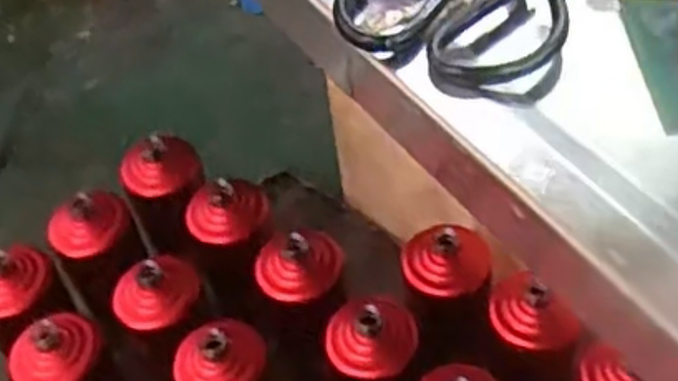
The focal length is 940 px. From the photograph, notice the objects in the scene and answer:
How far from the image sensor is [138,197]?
1.00 metres

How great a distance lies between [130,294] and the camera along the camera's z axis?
0.89 m

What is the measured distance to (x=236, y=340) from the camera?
81.9cm

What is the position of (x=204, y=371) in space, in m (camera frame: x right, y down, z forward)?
(-0.117, 0.158, 0.841)

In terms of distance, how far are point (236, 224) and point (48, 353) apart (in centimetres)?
21.2

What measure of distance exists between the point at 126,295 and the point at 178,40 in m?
0.71

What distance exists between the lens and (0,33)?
1536 millimetres

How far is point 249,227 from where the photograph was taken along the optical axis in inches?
37.36

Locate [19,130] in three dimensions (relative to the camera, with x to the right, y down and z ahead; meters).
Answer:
(-0.471, -0.090, 1.393)

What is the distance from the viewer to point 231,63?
4.788 ft

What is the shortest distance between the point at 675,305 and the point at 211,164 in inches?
40.97

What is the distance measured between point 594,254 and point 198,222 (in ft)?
2.12

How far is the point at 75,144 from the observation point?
1.39 metres

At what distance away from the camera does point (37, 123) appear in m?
1.41

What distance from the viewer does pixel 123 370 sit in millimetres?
961

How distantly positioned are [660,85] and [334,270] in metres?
0.52

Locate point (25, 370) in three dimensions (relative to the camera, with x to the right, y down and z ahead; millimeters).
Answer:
(-277, 158, 853)
